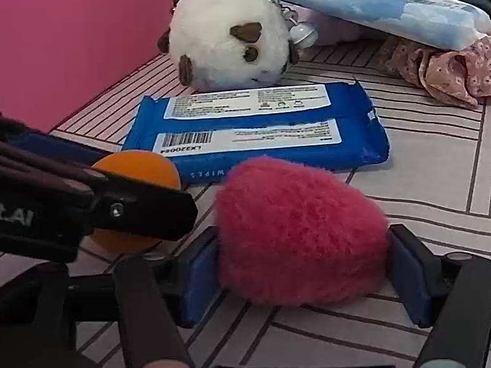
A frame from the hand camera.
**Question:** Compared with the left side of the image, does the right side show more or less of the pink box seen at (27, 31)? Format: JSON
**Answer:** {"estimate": "less"}

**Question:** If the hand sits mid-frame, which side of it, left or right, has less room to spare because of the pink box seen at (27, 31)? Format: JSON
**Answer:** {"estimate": "left"}

